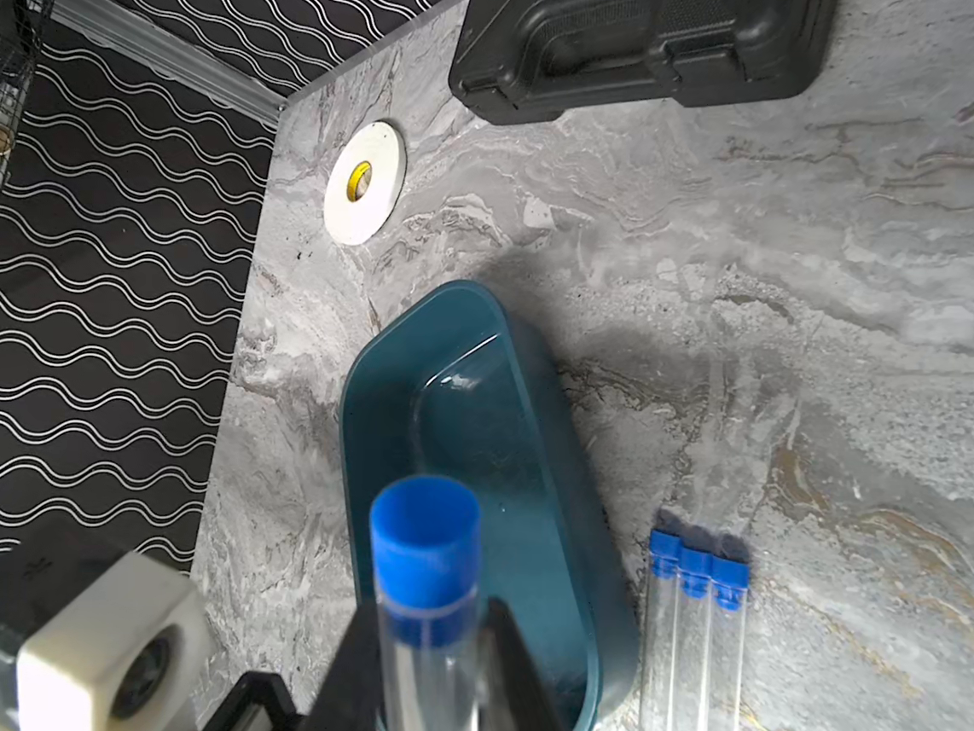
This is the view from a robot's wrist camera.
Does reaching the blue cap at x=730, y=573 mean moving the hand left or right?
Right!

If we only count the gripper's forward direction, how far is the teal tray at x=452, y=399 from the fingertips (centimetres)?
Approximately 29.6 centimetres.

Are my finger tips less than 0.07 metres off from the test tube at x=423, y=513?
yep

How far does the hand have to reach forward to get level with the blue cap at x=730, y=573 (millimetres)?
Around 125 millimetres forward.

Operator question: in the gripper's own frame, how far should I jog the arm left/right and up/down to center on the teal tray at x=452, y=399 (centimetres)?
Move the gripper 0.9 centimetres right and 16.1 centimetres down.

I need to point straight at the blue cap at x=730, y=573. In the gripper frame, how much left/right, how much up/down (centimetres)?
In the end effector's frame, pointing the fingers straight at the blue cap at x=730, y=573 calls for a shift of 13.5 centimetres right and 13.3 centimetres down.

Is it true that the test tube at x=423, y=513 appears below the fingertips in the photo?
Nope.

